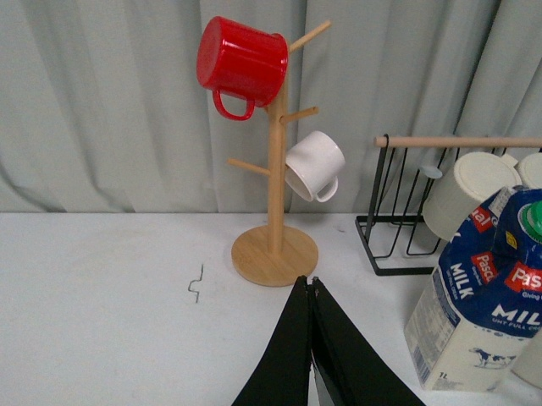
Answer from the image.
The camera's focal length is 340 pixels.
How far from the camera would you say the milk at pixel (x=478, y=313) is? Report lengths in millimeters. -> 259 millimeters.
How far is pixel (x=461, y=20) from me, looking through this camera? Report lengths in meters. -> 0.397 meters.
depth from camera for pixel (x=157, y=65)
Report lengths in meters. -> 0.422 meters.
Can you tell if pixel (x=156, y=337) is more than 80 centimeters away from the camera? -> No.
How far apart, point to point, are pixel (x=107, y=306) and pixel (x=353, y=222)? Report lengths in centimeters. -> 39.1 centimeters.
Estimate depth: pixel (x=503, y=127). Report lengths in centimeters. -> 47.4 centimeters.
